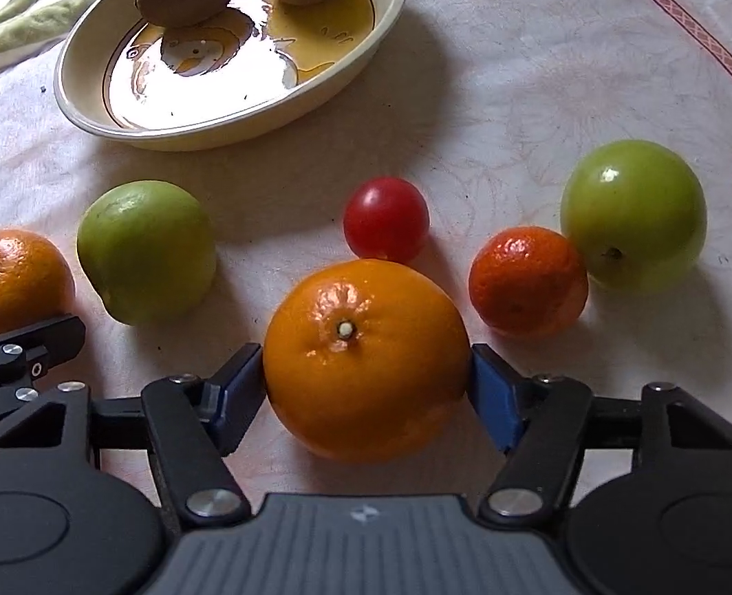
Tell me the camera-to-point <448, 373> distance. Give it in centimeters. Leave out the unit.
12.4
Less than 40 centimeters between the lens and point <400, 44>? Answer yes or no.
yes
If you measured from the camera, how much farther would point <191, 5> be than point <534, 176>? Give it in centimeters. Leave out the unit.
4.2
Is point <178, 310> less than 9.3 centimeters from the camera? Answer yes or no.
no
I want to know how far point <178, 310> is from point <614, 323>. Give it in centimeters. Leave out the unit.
16.1
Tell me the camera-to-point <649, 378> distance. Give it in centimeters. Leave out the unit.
16.5
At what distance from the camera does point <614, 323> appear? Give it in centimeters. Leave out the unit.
17.6
